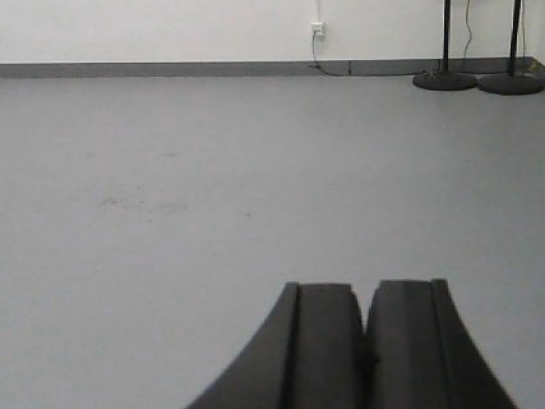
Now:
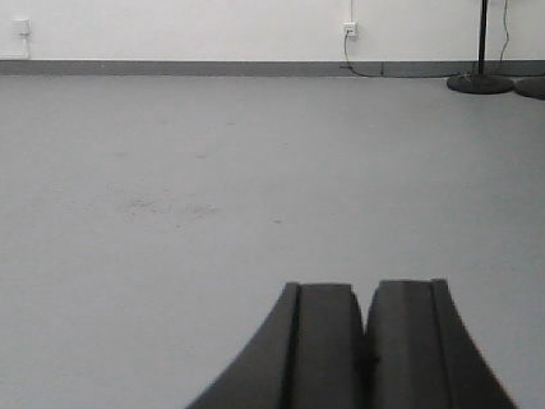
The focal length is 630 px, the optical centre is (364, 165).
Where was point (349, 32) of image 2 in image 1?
[316, 32]
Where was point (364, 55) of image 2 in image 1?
[332, 54]
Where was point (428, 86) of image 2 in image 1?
[395, 84]
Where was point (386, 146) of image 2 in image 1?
[354, 141]
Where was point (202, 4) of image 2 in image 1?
[169, 5]
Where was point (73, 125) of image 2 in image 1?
[42, 127]
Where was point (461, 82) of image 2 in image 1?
[427, 79]
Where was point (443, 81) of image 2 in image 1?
[409, 78]
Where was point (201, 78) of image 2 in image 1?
[170, 79]
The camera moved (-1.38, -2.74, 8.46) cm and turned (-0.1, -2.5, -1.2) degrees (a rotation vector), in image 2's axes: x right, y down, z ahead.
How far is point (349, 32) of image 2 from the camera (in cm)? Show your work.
Same point in image 1: (316, 32)
Lens distortion: small
Corrected for the turn = (316, 32) rotated by (0.1, 2.5, 1.2) degrees = (346, 30)
Disparity in x = 346 - 349 = -3 px, too small to triangulate
Estimated depth: about 393.4 cm
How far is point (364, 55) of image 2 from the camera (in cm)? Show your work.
Same point in image 1: (332, 54)
Lens distortion: small
Corrected for the turn = (332, 54) rotated by (0.1, 2.5, 1.2) degrees = (362, 53)
Disparity in x = 362 - 364 = -2 px, too small to triangulate
Estimated depth: about 401.9 cm
